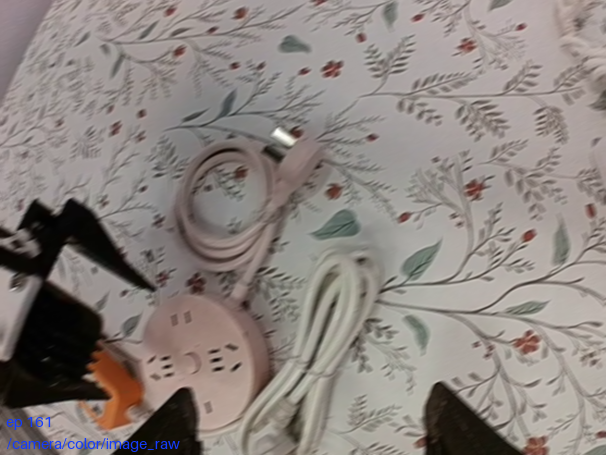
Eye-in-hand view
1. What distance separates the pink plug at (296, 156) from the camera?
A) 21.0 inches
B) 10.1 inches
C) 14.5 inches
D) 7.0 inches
B
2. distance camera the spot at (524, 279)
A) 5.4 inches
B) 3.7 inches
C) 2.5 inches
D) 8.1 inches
D
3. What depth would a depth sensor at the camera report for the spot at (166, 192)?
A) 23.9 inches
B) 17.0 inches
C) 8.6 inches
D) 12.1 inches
D
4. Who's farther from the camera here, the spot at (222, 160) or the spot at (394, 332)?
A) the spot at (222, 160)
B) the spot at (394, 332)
A
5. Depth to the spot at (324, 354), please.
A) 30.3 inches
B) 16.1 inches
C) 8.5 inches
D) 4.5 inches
C
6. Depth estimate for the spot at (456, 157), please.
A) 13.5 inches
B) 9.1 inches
B
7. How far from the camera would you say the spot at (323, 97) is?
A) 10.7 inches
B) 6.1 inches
A
